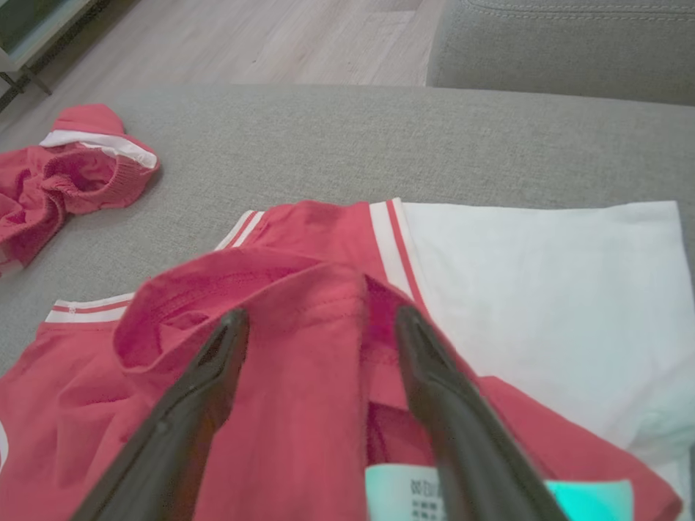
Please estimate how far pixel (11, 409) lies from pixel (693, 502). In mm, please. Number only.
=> 330
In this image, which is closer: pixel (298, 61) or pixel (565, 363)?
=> pixel (565, 363)
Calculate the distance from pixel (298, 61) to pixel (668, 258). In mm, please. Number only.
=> 1096
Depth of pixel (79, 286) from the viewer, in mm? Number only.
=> 247
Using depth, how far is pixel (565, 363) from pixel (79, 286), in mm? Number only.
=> 300
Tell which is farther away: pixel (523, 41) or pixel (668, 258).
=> pixel (523, 41)
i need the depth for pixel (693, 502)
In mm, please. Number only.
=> 111
